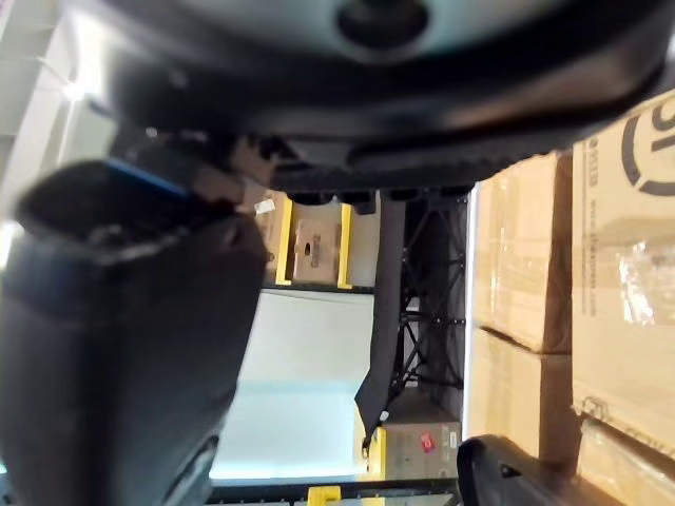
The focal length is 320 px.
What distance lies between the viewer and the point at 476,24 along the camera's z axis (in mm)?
43

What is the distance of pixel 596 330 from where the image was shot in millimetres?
261

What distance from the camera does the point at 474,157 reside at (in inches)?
2.44

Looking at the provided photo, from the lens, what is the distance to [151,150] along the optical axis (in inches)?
2.02

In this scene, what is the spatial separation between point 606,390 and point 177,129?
32.3cm

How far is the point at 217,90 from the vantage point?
49 mm

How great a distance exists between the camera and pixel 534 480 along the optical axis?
0.265 metres

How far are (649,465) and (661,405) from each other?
40mm

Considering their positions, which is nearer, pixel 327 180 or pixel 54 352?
pixel 54 352

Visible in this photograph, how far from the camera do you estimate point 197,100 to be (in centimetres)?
5.0

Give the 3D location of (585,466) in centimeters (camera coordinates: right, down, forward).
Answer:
(18.7, 16.2, 24.6)

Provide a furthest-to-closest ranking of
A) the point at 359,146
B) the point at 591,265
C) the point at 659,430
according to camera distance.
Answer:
the point at 591,265
the point at 659,430
the point at 359,146

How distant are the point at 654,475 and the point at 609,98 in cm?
26.9

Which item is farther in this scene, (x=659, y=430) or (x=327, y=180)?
(x=659, y=430)

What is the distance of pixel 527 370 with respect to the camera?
32.3 centimetres

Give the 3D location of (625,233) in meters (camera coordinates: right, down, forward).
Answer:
(0.215, -0.019, 0.244)

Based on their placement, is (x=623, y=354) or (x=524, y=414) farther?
(x=524, y=414)

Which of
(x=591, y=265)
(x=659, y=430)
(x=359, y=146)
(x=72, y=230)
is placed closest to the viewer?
(x=72, y=230)

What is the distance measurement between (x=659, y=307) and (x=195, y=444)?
28.8 centimetres

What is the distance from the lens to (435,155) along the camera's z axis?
61 mm

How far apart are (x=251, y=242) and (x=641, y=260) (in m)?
0.287

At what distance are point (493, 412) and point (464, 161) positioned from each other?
1.296 feet

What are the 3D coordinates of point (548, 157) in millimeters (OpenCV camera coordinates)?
(201, -100, 316)
